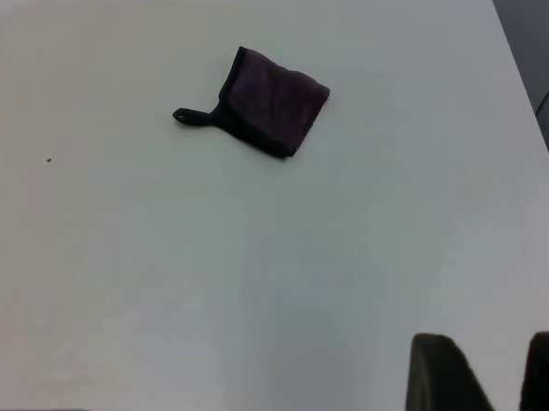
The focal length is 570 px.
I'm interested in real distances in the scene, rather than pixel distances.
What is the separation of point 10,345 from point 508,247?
454mm

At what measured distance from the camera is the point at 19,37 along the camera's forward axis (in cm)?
65.9

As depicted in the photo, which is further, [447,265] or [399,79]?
[399,79]

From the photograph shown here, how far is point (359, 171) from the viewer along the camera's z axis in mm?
593

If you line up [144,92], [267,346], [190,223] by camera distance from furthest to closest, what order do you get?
[144,92], [190,223], [267,346]

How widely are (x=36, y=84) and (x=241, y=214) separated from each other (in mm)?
274

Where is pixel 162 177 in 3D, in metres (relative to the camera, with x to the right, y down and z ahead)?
(-0.112, -0.028, 0.569)

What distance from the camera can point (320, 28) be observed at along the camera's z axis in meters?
0.707

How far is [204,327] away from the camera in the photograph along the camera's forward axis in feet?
1.598

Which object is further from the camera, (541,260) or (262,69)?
(262,69)

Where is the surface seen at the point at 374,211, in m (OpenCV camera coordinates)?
(0.099, 0.006, 0.566)

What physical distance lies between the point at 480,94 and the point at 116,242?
437 millimetres

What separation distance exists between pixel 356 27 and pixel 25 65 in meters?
0.389

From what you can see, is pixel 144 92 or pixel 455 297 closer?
pixel 455 297

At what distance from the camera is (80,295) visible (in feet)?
1.621

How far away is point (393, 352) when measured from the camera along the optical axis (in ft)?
1.603

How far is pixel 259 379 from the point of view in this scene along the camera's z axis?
46.6 centimetres

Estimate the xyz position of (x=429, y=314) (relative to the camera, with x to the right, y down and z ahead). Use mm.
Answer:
(137, 97, 511)

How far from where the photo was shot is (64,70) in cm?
63.6

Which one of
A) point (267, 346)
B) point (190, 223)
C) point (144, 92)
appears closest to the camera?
point (267, 346)

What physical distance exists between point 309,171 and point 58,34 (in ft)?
1.111

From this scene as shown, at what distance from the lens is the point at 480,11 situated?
0.747 meters

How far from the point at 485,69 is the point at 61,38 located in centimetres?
49.5
